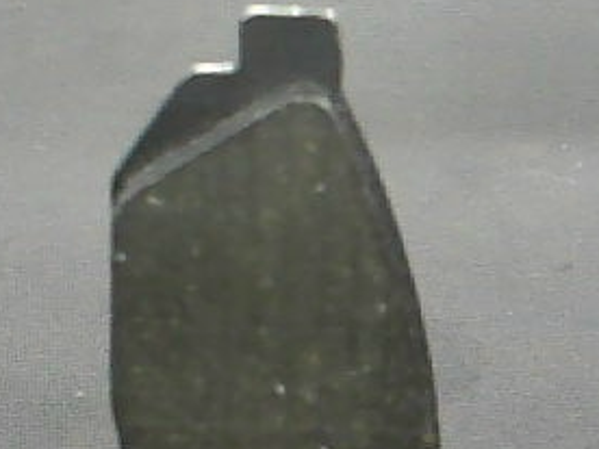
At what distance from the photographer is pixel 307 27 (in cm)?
11.8

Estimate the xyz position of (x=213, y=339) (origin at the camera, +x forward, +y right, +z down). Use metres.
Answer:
(0.116, -0.009, 0.013)

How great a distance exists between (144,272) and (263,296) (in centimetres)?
1.3

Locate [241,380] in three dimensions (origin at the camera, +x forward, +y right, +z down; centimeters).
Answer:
(11.6, -0.6, 1.7)

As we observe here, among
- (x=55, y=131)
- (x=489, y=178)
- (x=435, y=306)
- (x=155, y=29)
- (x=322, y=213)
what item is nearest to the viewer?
(x=322, y=213)

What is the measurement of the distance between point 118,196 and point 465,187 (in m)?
0.517

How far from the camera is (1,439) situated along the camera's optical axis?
0.472 metres

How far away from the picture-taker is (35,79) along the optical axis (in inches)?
29.98

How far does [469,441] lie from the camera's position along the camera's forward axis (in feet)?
1.497

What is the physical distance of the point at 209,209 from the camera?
115mm

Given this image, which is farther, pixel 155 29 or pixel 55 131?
pixel 155 29

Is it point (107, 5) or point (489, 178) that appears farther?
point (107, 5)

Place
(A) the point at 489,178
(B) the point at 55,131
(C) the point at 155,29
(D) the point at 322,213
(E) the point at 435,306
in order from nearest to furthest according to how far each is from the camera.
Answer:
(D) the point at 322,213 → (E) the point at 435,306 → (A) the point at 489,178 → (B) the point at 55,131 → (C) the point at 155,29

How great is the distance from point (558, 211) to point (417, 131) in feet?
0.386

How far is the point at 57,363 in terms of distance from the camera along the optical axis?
1.680ft

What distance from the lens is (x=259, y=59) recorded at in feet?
0.386

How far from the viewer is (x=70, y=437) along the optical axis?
0.471m

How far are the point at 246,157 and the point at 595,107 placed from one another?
60.6 centimetres

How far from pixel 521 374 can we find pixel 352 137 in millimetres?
395

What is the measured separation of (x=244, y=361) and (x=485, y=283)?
442 millimetres

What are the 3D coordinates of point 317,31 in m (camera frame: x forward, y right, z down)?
(0.118, 0.002, -0.021)

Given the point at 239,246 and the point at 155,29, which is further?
the point at 155,29

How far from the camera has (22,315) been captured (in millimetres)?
543
